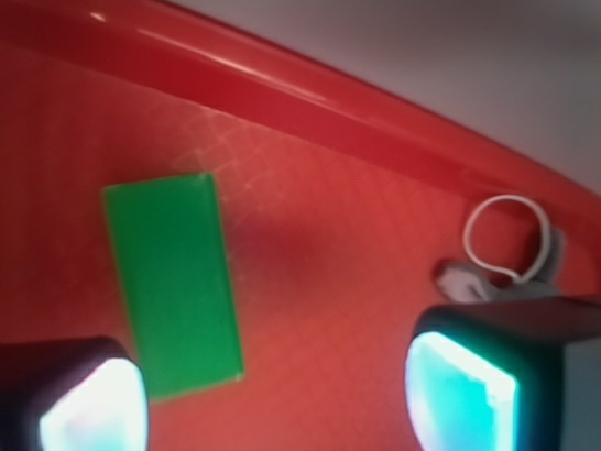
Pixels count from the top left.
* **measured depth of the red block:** not in the image
* **the green block @ 173,284 to pixel 32,328 straight line:** 4.5 cm
* **pixel 536,222 depth from viewpoint:** 14.8 cm
